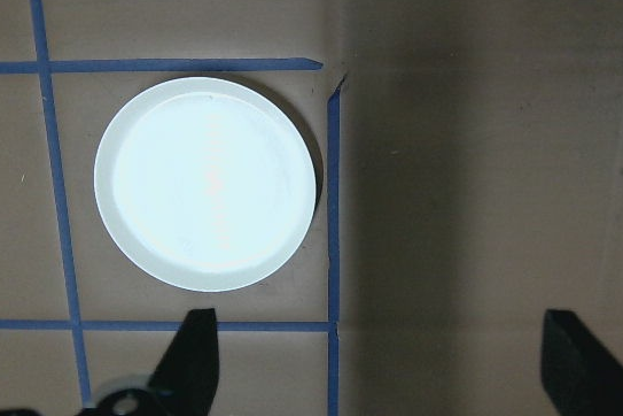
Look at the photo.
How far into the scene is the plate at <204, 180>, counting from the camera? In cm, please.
approximately 45.0 centimetres
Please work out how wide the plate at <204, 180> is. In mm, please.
approximately 184 millimetres
